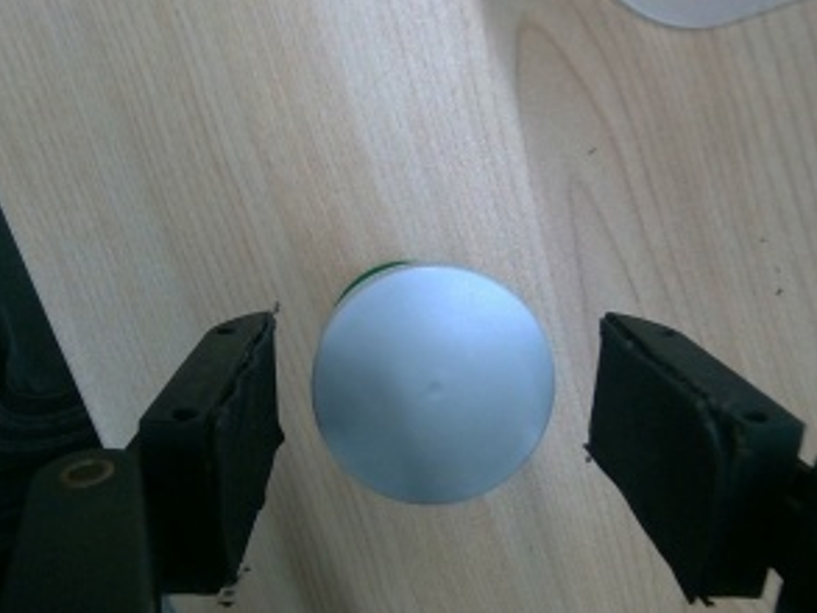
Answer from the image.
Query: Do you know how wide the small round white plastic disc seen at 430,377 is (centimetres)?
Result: 3.9 centimetres
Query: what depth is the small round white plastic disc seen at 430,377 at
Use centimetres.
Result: 9.7 centimetres
